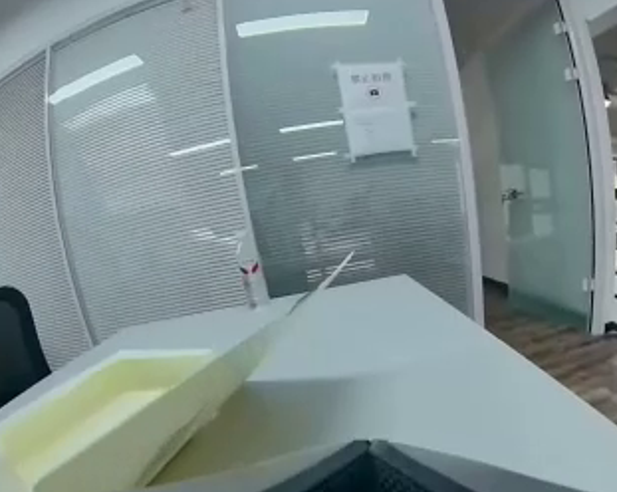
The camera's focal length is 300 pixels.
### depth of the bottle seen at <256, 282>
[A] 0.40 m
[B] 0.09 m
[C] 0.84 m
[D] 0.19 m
C

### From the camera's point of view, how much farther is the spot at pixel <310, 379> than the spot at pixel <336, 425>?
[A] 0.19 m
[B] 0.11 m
B

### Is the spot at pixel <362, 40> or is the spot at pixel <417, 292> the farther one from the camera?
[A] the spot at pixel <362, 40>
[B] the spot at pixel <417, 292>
A

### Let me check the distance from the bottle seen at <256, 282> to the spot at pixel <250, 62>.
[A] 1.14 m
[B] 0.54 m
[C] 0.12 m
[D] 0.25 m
A

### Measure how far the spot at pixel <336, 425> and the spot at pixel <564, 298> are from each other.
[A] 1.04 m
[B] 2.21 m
B

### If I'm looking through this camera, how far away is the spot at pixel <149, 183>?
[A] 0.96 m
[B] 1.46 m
B

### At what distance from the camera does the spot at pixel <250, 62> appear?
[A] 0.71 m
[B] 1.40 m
B

